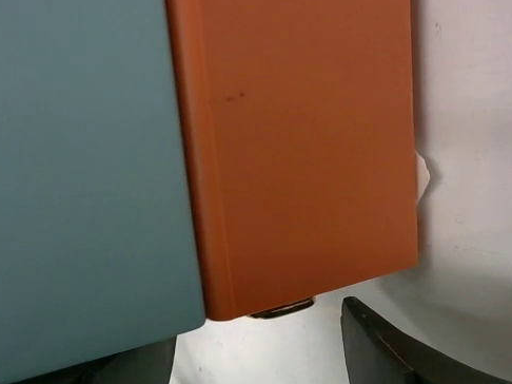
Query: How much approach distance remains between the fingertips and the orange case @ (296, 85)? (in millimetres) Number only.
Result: 13
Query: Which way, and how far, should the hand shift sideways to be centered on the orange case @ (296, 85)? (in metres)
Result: 0.011 right
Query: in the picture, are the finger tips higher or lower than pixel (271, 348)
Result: higher
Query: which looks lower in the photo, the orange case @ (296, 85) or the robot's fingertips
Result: the robot's fingertips
